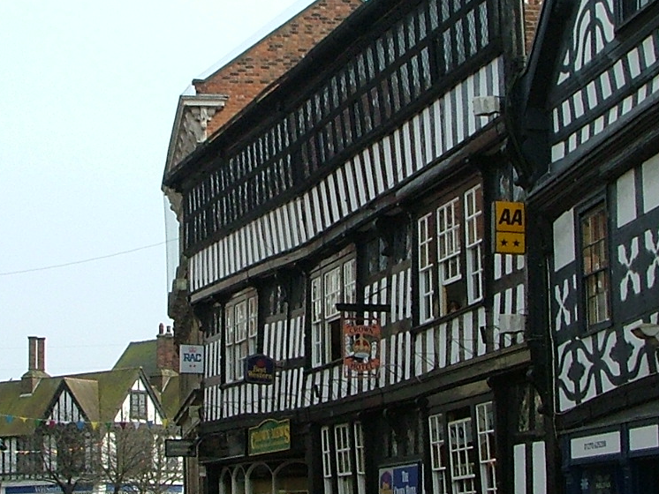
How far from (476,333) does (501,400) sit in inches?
49.6

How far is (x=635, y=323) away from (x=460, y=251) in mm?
5751

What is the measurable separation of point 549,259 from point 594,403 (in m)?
2.35

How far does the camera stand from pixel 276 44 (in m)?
42.5

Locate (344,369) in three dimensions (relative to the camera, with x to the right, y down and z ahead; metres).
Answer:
(0.24, 2.04, 26.79)

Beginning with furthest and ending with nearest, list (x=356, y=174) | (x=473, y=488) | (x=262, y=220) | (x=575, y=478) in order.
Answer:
1. (x=262, y=220)
2. (x=356, y=174)
3. (x=473, y=488)
4. (x=575, y=478)

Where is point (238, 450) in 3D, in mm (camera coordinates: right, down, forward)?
(-1875, 4221, 33278)

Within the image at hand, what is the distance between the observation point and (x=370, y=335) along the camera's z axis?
25.4m

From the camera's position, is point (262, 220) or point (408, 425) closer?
point (408, 425)

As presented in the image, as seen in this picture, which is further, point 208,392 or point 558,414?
point 208,392

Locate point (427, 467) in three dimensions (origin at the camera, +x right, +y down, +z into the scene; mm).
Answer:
(1493, 3352, 24273)

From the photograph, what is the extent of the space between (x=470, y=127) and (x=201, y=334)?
15.7m

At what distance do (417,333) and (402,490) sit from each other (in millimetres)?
2548

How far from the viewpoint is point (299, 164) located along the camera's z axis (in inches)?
1179

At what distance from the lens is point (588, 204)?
18.8 meters

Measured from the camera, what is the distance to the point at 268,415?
31.8m

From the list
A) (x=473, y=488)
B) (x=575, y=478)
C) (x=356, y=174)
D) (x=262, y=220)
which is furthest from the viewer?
(x=262, y=220)

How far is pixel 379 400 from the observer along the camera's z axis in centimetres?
2589

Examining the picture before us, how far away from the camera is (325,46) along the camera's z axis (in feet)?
91.5

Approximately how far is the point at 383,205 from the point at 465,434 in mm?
4367

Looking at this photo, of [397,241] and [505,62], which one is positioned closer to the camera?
[505,62]

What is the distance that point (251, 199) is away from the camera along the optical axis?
33.0 meters

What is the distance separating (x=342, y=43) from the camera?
27426mm
